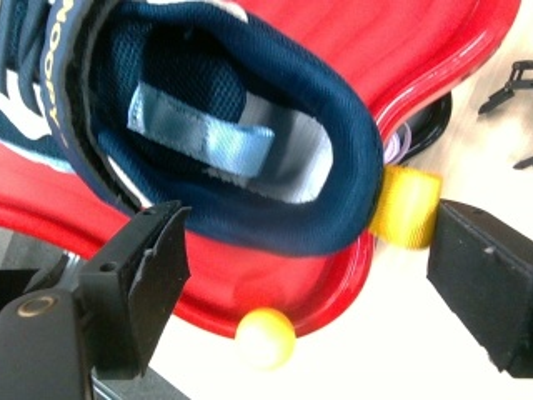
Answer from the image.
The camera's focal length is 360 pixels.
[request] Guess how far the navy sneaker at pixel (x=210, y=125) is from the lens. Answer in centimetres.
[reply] Roughly 13.7 centimetres from the viewpoint.
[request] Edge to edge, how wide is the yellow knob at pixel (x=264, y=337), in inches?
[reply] I'd say 1.2 inches.
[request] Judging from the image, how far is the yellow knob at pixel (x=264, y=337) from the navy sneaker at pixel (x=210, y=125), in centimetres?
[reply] That's roughly 10.8 centimetres.
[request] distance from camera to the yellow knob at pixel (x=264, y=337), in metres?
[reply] About 0.181 metres from the camera.
